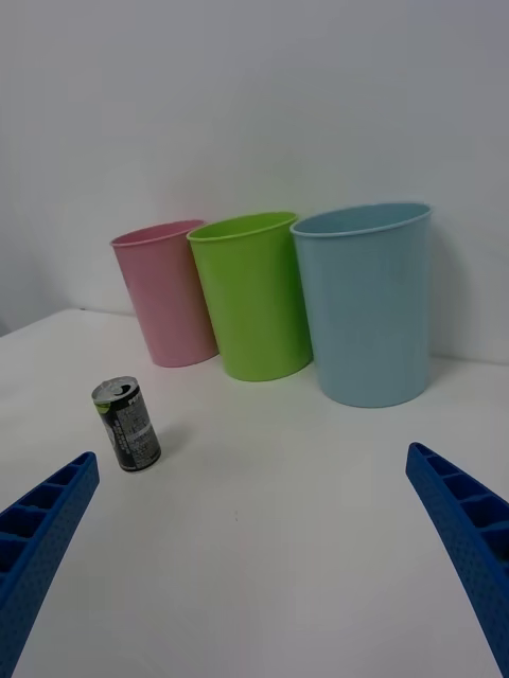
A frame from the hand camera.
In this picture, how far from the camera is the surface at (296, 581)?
33.0 cm

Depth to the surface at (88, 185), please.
87.8 cm

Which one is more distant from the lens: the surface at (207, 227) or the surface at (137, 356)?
the surface at (137, 356)

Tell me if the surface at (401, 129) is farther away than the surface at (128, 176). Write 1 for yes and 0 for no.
0

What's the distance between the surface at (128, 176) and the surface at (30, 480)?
57.2 cm

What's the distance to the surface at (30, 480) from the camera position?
50.8 cm

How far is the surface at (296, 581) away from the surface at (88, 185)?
84.7 cm

